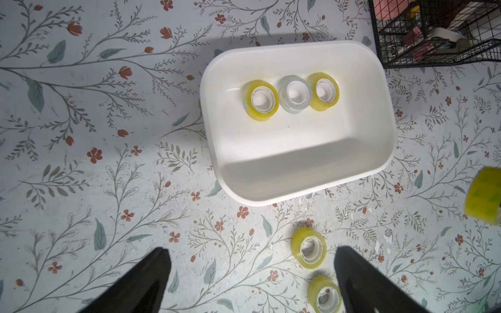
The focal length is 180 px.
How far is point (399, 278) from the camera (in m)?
0.297
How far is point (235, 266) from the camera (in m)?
0.241
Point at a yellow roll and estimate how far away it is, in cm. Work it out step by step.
Pixel: (261, 101)
Opposite edges: (259, 80), (262, 121)
Apparent size = sqrt((262 - 259)**2 + (121 - 80)**2) = 41 px
Actual size ~ 5.4 cm
Depth = focal length * actual size / apparent size = 180 * 5.4 / 41 = 23.7 cm
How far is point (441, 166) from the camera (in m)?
0.334
